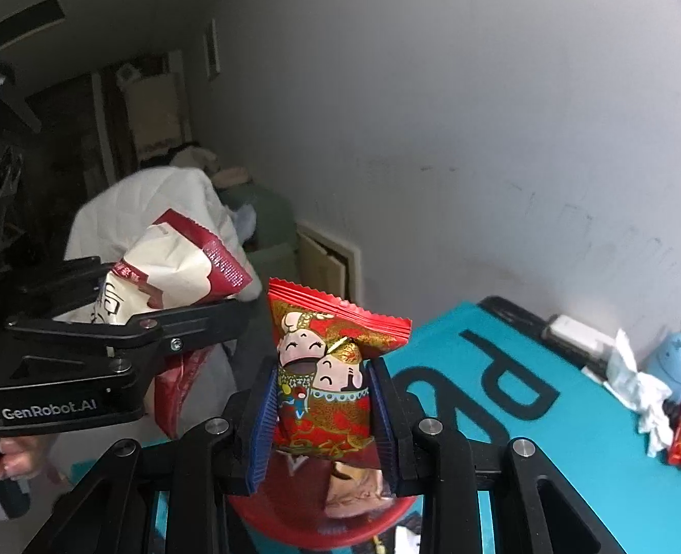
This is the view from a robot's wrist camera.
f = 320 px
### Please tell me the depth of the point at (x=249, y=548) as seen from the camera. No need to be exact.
It's 19 centimetres away.

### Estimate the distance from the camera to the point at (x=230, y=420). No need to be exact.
Looks like 8 centimetres.

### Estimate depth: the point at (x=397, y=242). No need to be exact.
Maybe 75 centimetres.

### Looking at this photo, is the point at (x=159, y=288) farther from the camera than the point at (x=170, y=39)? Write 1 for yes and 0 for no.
0

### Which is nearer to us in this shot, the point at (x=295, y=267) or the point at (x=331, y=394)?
The point at (x=331, y=394) is nearer.

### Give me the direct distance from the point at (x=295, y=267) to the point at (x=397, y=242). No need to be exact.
About 48 centimetres.

